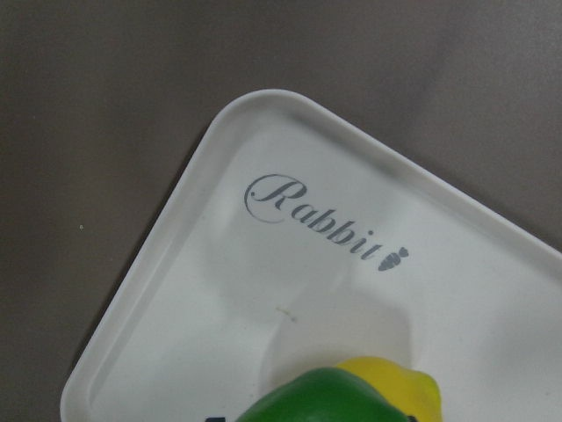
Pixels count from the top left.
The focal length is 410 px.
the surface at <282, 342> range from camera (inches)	8.6
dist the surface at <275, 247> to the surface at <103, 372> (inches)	4.6
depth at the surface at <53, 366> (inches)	8.9
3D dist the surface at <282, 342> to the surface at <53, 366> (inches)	5.1
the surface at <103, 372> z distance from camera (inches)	8.8
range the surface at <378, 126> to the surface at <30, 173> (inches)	7.1
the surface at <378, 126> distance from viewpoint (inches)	8.0
